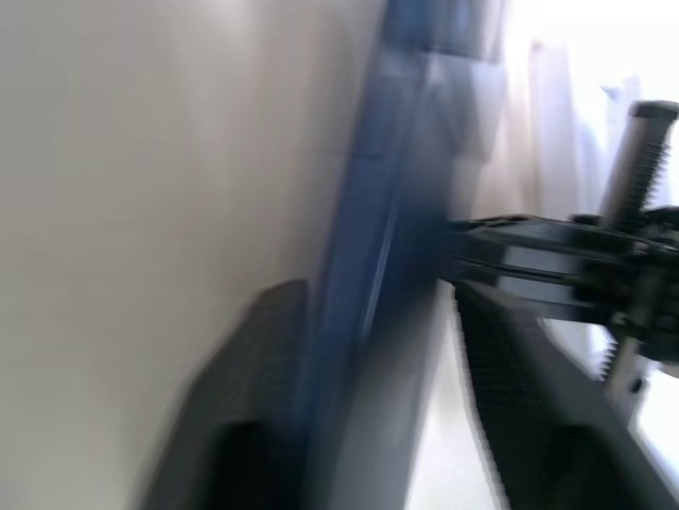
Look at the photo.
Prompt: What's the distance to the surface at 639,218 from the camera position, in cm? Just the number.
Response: 14.4

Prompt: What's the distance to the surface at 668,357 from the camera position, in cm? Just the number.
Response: 13.1

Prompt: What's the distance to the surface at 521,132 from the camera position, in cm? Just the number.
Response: 21.6

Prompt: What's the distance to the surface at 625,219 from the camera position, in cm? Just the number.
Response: 14.5

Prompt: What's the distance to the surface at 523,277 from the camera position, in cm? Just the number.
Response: 13.7

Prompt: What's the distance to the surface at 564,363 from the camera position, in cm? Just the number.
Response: 6.7

